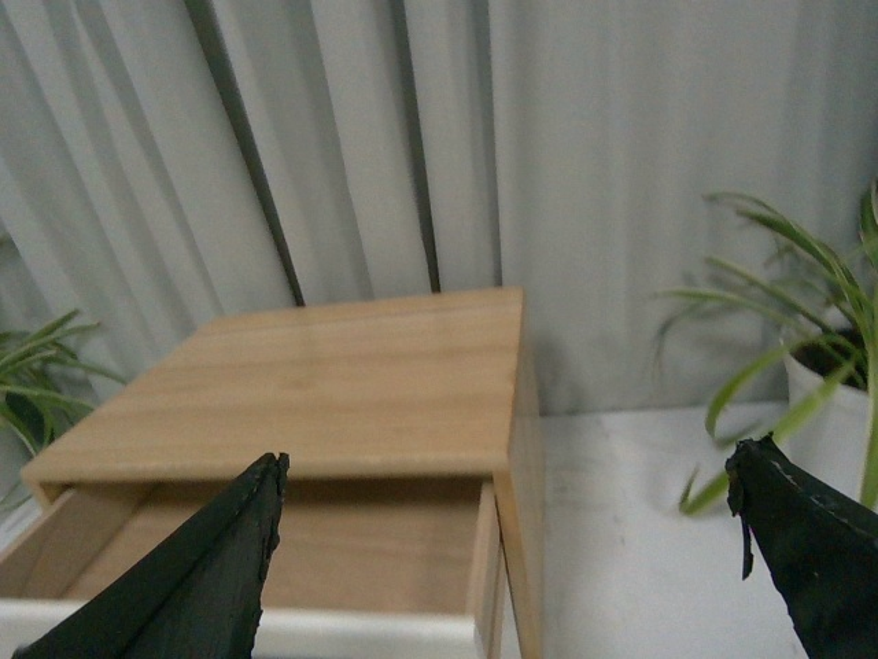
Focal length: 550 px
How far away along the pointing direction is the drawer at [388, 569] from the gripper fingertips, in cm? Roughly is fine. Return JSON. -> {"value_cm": 15}
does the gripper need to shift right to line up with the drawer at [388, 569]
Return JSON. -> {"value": false}
